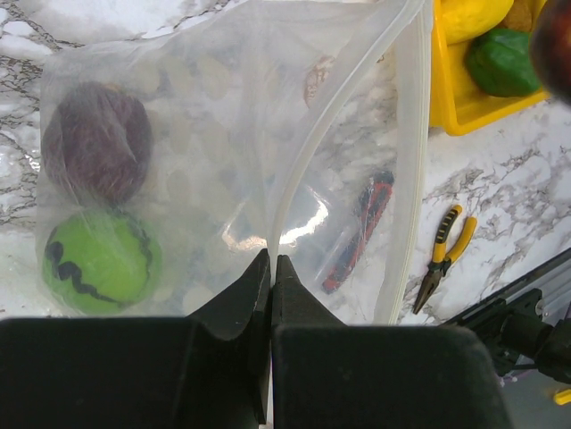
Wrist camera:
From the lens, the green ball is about 0.294 metres away.
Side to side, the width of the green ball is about 0.093 metres.
